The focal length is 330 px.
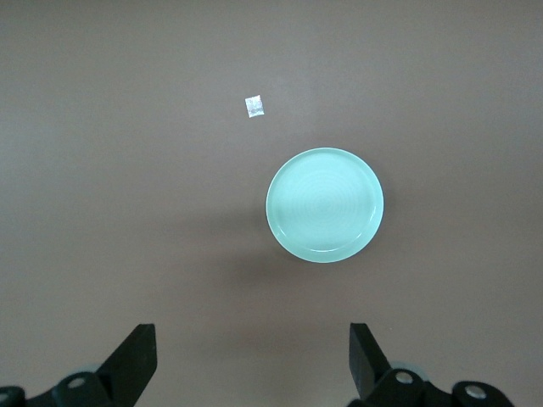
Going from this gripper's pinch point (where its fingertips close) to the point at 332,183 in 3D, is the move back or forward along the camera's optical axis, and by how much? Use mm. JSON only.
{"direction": "forward", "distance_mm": 358}

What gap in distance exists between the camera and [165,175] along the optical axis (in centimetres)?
52.7

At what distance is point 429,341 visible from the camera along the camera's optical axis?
1.876ft

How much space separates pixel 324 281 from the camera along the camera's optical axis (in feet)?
1.82

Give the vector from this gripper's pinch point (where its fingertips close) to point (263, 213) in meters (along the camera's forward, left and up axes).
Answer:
(0.372, 0.007, 0.052)

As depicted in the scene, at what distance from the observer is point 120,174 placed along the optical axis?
0.53 meters

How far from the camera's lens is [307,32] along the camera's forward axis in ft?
1.58

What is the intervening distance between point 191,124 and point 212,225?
0.17 meters

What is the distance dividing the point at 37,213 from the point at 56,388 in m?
0.55

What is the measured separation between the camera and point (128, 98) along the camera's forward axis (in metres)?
0.51

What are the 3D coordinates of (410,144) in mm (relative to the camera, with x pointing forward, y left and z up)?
(510, -212, 98)

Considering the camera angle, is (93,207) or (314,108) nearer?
(314,108)

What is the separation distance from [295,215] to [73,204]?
36.7 centimetres

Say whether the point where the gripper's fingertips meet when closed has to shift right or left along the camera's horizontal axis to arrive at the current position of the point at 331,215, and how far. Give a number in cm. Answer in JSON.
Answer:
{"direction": "right", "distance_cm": 10.3}

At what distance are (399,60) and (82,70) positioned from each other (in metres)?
0.48

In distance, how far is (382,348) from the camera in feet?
1.89

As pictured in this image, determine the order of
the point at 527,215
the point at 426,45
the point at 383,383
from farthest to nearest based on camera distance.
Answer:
the point at 527,215
the point at 426,45
the point at 383,383

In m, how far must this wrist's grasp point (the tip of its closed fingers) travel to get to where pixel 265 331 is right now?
0.44

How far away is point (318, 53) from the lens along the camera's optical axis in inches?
19.19

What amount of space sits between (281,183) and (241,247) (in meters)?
0.12

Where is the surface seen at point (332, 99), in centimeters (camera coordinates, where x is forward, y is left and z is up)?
(50.0, -8.8, 16.4)

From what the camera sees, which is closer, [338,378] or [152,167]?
[152,167]

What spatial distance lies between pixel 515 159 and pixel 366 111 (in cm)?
24.8

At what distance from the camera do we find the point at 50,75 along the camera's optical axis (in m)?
0.50

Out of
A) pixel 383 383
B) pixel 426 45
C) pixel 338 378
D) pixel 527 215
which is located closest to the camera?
pixel 383 383

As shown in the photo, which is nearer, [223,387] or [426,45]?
[426,45]

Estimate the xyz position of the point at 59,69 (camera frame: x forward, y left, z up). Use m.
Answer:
(0.499, 0.328, 0.212)
